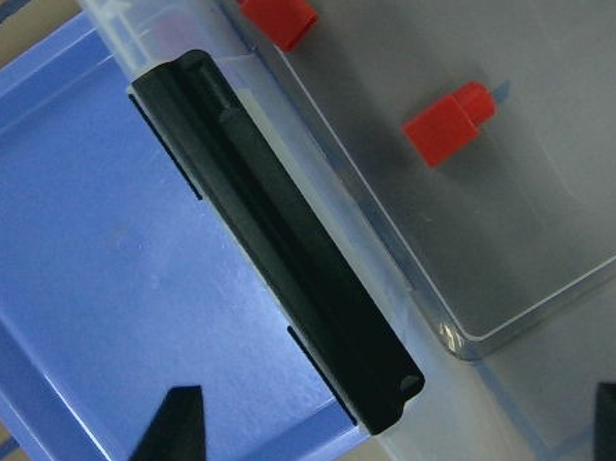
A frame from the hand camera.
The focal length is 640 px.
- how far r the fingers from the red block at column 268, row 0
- Approximately 28.3 centimeters.
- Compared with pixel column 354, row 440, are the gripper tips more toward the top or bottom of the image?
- Top.
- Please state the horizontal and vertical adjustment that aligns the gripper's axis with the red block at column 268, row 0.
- 6.4 centimeters to the left and 13.1 centimeters up.
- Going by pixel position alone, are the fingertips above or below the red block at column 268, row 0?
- Below.
